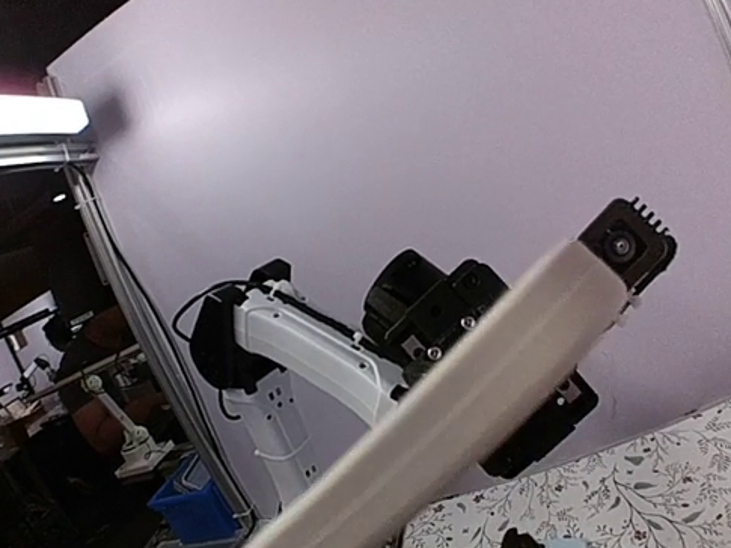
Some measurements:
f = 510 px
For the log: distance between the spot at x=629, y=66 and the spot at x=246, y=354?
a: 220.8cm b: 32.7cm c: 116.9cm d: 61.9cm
d
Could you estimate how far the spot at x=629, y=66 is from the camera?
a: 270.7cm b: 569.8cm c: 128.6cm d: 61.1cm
d
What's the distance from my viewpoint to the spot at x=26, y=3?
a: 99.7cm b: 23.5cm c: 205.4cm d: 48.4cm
c
